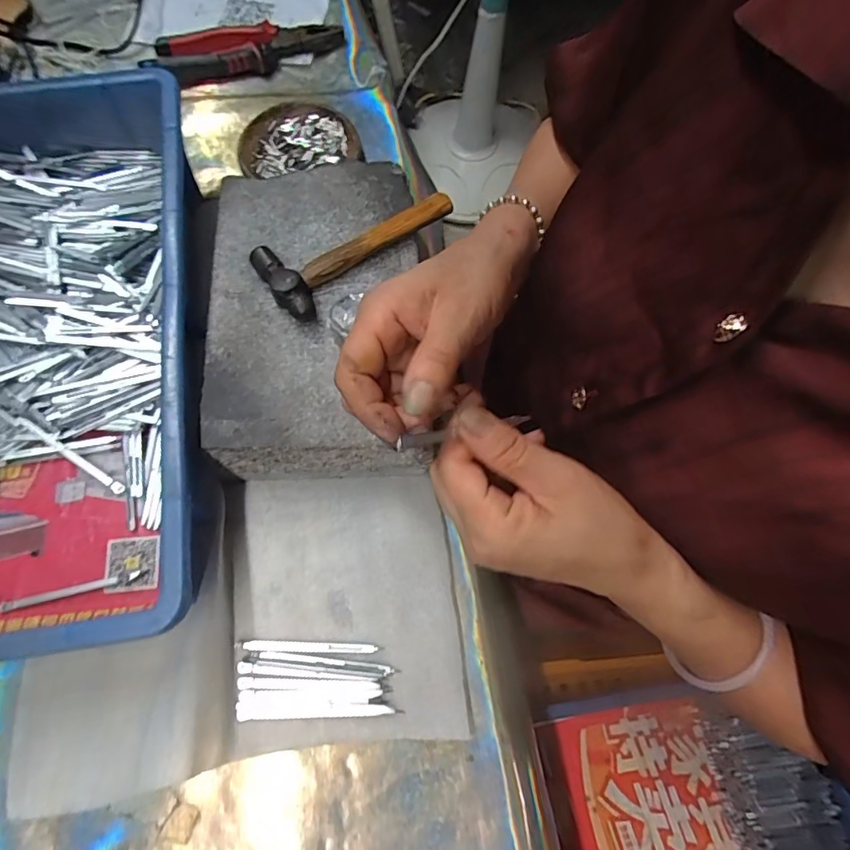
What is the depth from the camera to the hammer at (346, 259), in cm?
36.2
